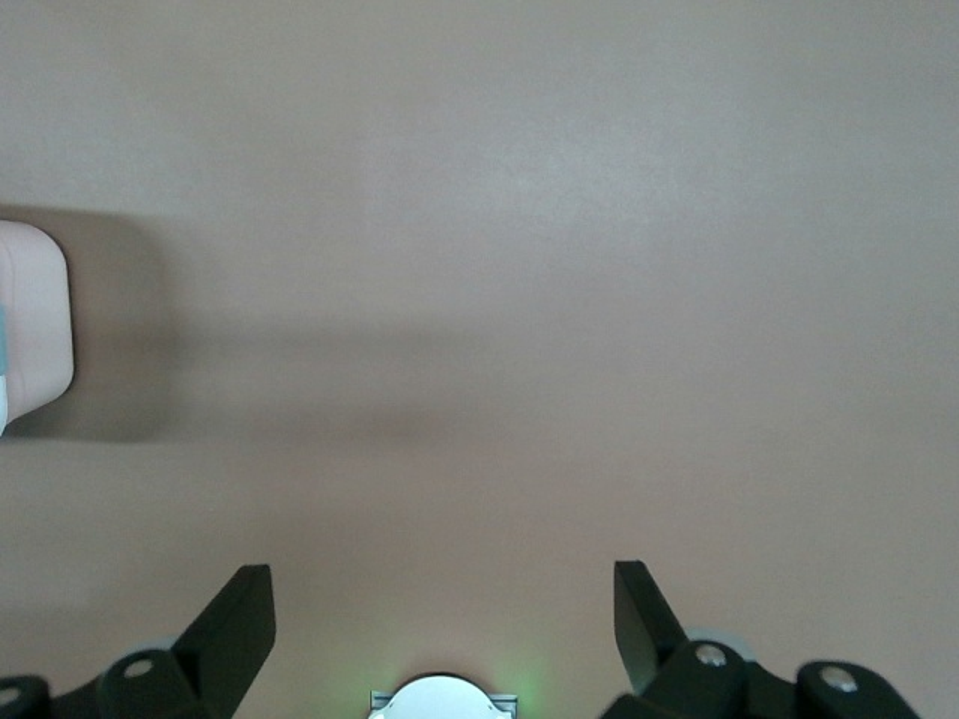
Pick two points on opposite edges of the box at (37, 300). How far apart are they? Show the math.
True size ≈ 18.2 cm
Edges: (37, 229), (37, 408)
Size in the image = 408 - 229 = 179 px
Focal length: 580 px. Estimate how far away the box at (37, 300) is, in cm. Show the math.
Distance from the camera = focal length × true size / size in the image = 580 × 18.2 / 179 = 59.0 cm
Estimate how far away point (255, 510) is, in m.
0.68
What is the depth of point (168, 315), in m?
0.64
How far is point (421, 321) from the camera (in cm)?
63.6
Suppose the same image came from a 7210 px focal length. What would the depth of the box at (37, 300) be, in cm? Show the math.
Distance from the camera = focal length × true size / size in the image = 7210 × 18.2 / 179 = 733.1 cm
